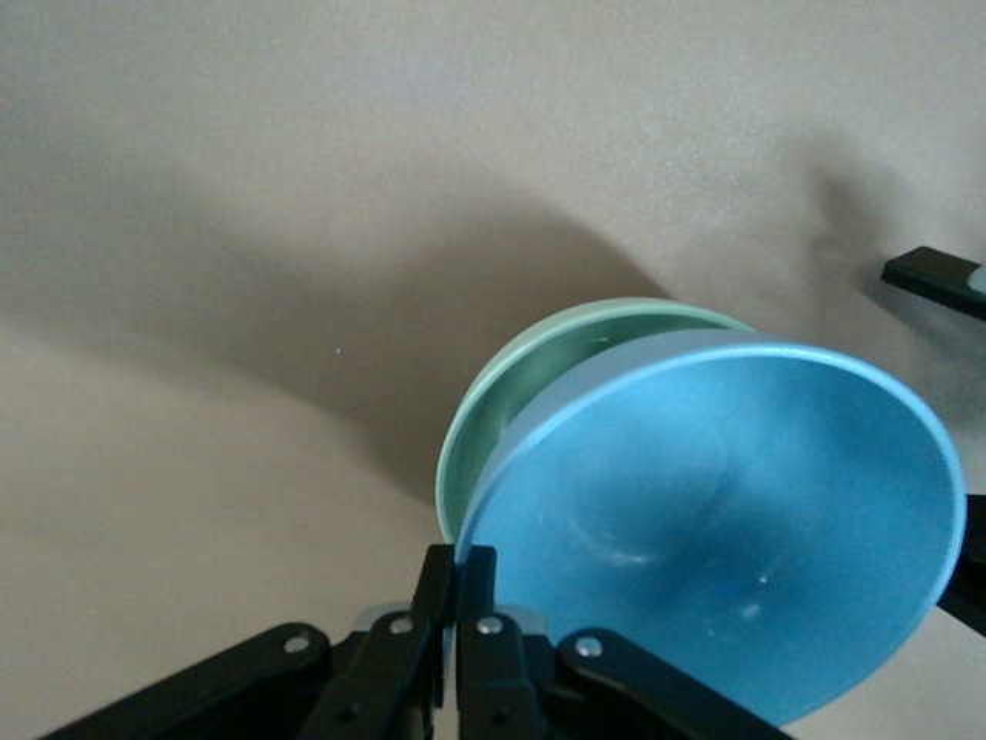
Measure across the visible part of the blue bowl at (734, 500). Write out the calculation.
Actual span ≈ 12.2 cm
Edge pixels: (510, 424), (941, 589)
Apparent span = √((941 - 510)² + (589 - 424)²) = 462 px
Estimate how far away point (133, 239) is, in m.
0.208
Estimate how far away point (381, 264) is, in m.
0.219
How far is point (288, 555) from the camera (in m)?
0.271
